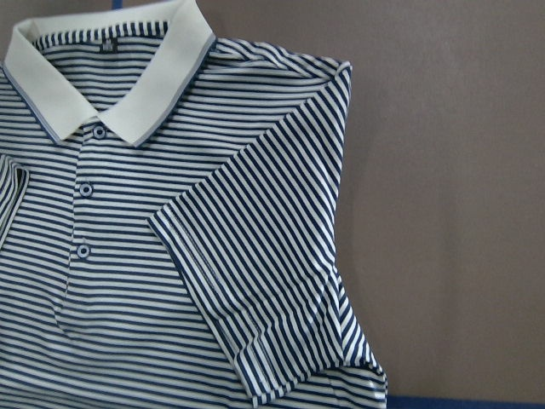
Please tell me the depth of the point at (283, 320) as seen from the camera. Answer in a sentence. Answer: The camera is 27.6 cm from the point at (283, 320).
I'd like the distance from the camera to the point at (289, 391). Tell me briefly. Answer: Roughly 27.3 cm.
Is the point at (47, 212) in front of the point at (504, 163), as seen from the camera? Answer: No
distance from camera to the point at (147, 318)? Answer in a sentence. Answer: It's 29.9 cm away.
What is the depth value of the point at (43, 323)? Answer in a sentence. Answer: It's roughly 31.2 cm from the lens.
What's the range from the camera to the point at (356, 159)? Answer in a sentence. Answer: The camera is 29.4 cm from the point at (356, 159).
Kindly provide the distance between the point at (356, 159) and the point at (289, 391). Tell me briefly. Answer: Just about 17.2 cm.
